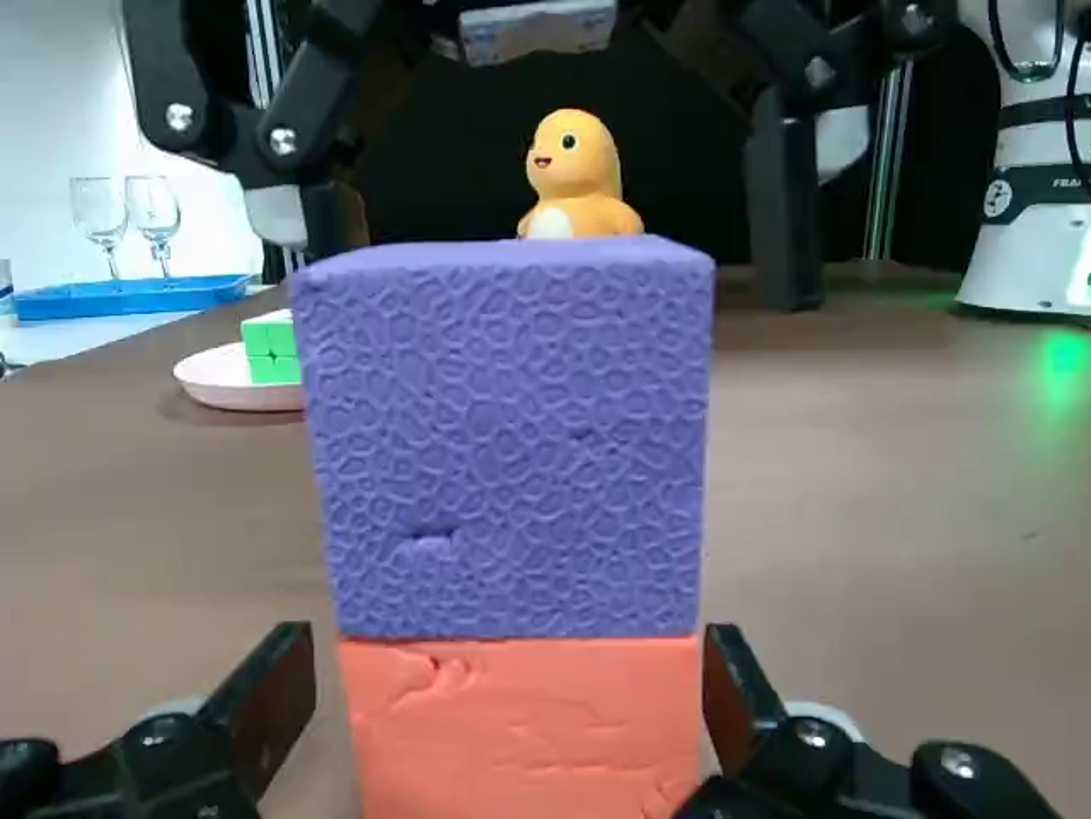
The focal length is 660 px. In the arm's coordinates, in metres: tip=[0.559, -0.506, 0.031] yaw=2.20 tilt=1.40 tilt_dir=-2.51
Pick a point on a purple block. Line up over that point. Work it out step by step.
Purple block: pixel (512, 437)
Going straight down, the gripper lands at: (521, 743)
Gap right in the image ~ 0.006 m
Gap up in the image ~ -0.041 m, ignoring height (the point only appears above the landing spot because of the viewpoint)
Image right, in the arm's axes = (cos(yaw), sin(yaw)) = (cos(2.20), sin(2.20)) = (-0.589, 0.808)
Image up, in the arm's axes = (-sin(yaw), cos(yaw)) = (-0.808, -0.589)
Move = gap right * image right + gap up * image up = 0.006 * (-0.589, 0.808) + (-0.041) * (-0.808, -0.589) = (0.030, 0.029) m
New position = tip + move = (0.559, -0.506) + (0.030, 0.029) = (0.589, -0.477) m
Distance to move = sqrt(0.030**2 + 0.029**2) = 0.042 m
Already lined up (within 0.02 m)? 0.042 >= 0.02, so no
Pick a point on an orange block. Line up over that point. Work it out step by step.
Orange block: pixel (520, 726)
Going straight down, the gripper lands at: (521, 743)
Gap right in the image ~ 0.005 m
Gap up in the image ~ -0.043 m, ignoring height (the point only appears above the landing spot because of the viewpoint)
Image right, in the arm's axes = (cos(yaw), sin(yaw)) = (cos(2.20), sin(2.20)) = (-0.589, 0.808)
Image up, in the arm's axes = (-sin(yaw), cos(yaw)) = (-0.808, -0.589)
Move = gap right * image right + gap up * image up = 0.005 * (-0.589, 0.808) + (-0.043) * (-0.808, -0.589) = (0.032, 0.029) m
New position = tip + move = (0.559, -0.506) + (0.032, 0.029) = (0.591, -0.477) m
Distance to move = sqrt(0.032**2 + 0.029**2) = 0.043 m
Already lined up (within 0.02 m)? 0.043 >= 0.02, so no
